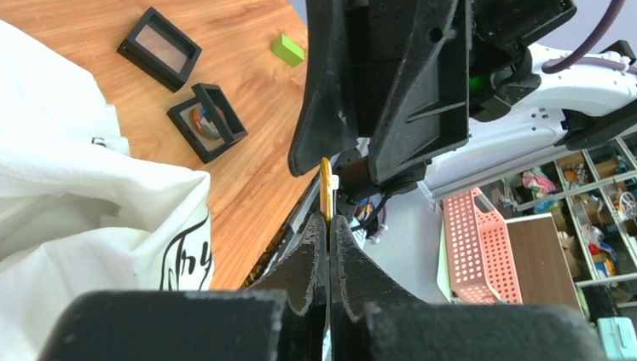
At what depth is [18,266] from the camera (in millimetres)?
195

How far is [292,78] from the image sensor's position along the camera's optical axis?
0.611 metres

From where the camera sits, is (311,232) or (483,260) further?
(483,260)

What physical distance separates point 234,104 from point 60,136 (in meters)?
0.241

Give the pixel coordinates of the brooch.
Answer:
(326,189)

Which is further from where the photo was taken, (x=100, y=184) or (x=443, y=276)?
(x=443, y=276)

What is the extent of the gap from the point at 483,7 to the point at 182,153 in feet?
1.023

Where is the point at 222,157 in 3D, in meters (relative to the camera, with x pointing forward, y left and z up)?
(0.435, 0.112, 0.027)

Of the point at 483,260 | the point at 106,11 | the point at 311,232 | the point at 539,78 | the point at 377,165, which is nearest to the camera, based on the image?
the point at 311,232

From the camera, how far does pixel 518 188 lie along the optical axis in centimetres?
514.7

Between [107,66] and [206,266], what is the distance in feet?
0.824

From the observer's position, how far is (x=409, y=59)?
182 mm

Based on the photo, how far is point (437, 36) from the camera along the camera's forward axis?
18.3cm

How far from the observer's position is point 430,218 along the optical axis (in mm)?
846

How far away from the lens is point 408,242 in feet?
2.344

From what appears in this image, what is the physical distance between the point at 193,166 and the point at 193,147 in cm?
2.3

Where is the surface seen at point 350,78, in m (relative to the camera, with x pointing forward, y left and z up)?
(0.233, -0.020, 0.065)

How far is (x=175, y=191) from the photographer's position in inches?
7.97
